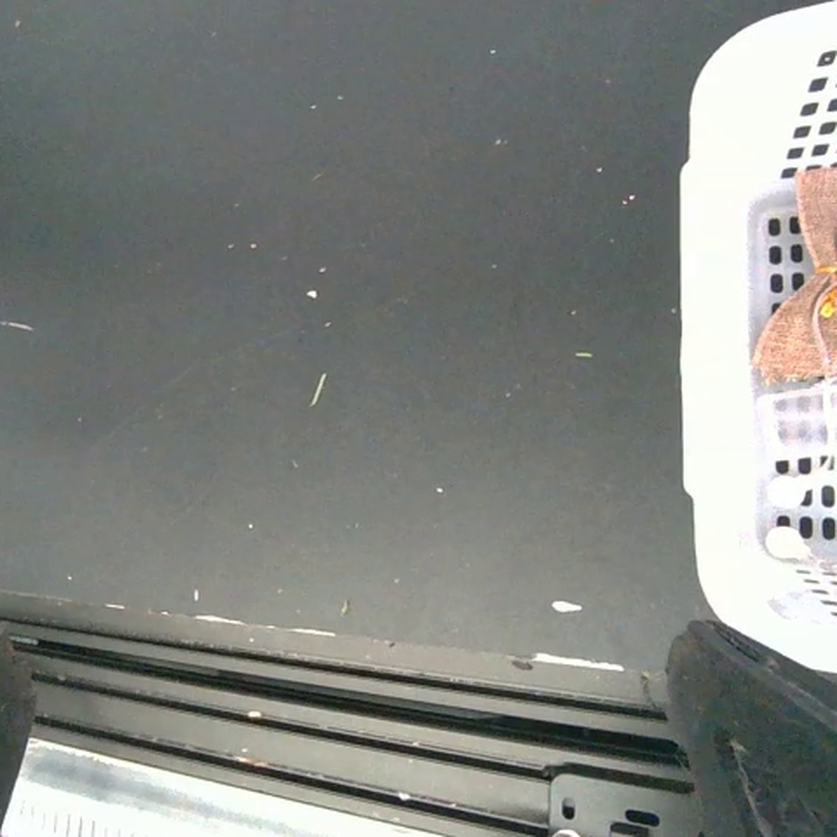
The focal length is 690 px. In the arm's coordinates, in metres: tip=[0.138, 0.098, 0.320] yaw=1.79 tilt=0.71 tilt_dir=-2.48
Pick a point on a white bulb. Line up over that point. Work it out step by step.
White bulb: at (783, 541)
Spot straight below the gripper: (542, 572)
Offset right in the image ≈ 0.117 m
Offset up in the image ≈ 0.016 m
Image right, in the arm's axes = (cos(yaw), sin(yaw)) = (cos(1.79), sin(1.79)) = (-0.217, 0.976)
Image up, in the arm's axes = (-sin(yaw), cos(yaw)) = (-0.976, -0.217)
Move = offset right × image right + offset up × image up = 0.117 × (-0.217, 0.976) + 0.016 × (-0.976, -0.217) = (-0.041, 0.111) m
Goal = tip + move = (0.138, 0.098) + (-0.041, 0.111) = (0.097, 0.209) m
Length of the move = √((-0.041)² + 0.111²) = 0.118 m
Lined up already (within 0.02 m)? 0.118 ≥ 0.02, so no
